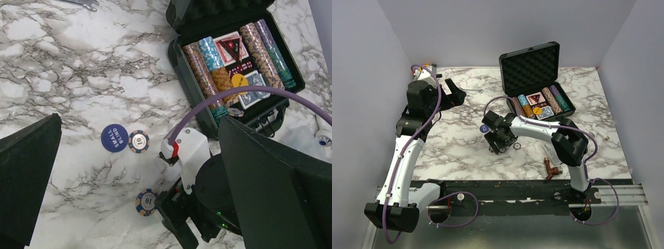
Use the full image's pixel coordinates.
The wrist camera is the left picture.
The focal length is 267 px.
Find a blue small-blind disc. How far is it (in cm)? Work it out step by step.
Pixel: (113, 138)
Endpoints: (114, 123), (114, 152)
Size in pixels = 152 - 123 = 29 px
True size ≈ 4.8 cm
Distance from the camera = focal length · true size / size in pixels = 267 · 4.8 / 29 = 44.2 cm
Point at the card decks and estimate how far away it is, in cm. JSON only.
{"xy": [244, 53], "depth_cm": 61.4}
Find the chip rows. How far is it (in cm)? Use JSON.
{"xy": [210, 68], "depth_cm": 54.2}
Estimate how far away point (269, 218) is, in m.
0.088
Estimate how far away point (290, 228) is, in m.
0.075
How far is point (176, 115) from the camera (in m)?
0.519
